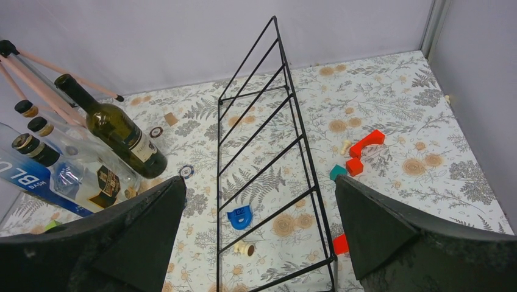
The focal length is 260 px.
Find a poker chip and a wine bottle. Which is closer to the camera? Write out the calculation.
Poker chip: pixel (187, 170), depth ≈ 64.3 cm
Wine bottle: pixel (81, 150), depth ≈ 56.1 cm
Comparison: 56.1 < 64.3
Answer: wine bottle
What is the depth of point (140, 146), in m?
0.576
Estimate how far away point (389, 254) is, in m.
0.086
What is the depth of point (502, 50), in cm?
44.1
